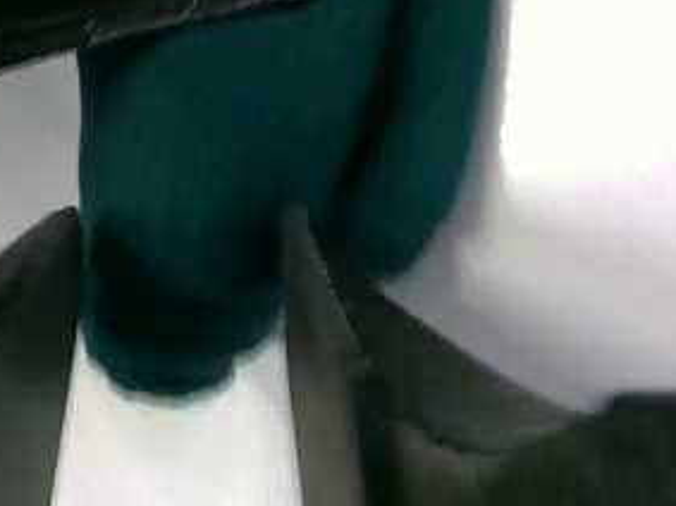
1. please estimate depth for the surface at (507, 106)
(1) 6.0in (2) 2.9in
(1) 6.0in
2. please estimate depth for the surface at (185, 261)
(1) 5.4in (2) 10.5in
(1) 5.4in
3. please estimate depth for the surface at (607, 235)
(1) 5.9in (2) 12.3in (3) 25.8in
(1) 5.9in
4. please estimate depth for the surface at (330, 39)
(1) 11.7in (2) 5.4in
(2) 5.4in
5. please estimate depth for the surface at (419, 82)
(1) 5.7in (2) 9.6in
(1) 5.7in
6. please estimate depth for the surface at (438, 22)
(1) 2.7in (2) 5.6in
(2) 5.6in
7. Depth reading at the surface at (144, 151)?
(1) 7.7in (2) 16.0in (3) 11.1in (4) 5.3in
(4) 5.3in
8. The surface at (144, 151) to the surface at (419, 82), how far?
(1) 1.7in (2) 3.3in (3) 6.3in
(1) 1.7in
